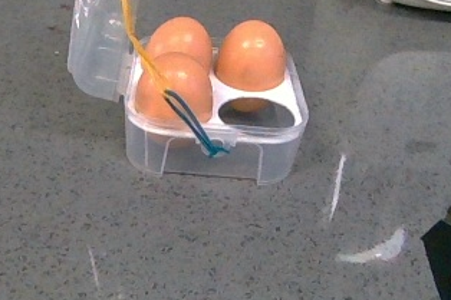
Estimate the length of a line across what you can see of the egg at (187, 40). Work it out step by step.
Actual span: about 3.6 cm
Edge pixels: (154, 32), (212, 47)
Span in pixels = sqrt((212 - 154)^2 + (47 - 32)^2) = 60 px
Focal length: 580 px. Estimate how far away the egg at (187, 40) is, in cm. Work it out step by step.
Depth = focal length * actual span / span in pixels = 580 * 3.6 / 60 = 34.8 cm
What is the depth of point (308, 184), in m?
0.319
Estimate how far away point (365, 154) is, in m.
0.347
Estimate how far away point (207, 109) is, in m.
0.302
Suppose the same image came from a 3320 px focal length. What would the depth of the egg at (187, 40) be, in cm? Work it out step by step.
Depth = focal length * actual span / span in pixels = 3320 * 3.6 / 60 = 199.2 cm
